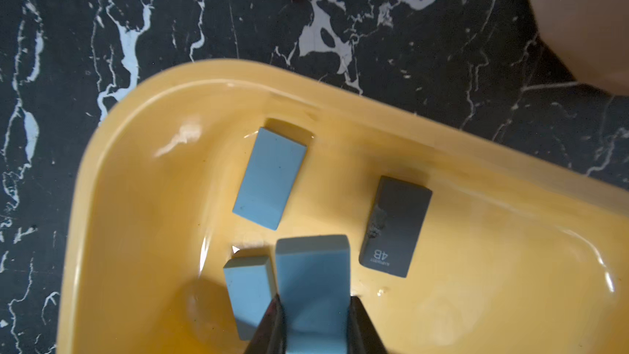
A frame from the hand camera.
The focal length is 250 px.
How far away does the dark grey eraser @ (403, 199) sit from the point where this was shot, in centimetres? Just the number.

12.0

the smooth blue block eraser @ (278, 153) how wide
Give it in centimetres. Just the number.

2.3

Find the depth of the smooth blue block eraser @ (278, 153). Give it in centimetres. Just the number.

11.8

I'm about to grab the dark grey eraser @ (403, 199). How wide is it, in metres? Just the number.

0.025

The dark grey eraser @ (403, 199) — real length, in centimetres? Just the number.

4.4

